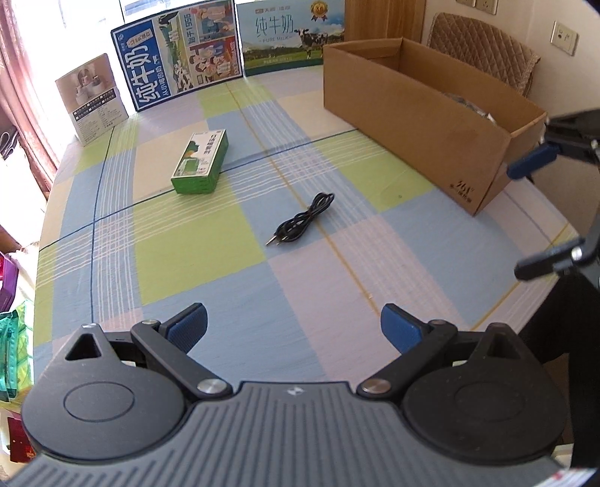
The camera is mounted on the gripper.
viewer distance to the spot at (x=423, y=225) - 310 millimetres
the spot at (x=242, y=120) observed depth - 468 millimetres
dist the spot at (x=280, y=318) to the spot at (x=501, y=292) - 244 millimetres
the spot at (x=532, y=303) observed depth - 233 millimetres
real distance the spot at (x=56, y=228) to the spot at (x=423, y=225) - 546 millimetres
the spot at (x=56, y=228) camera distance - 334 millimetres
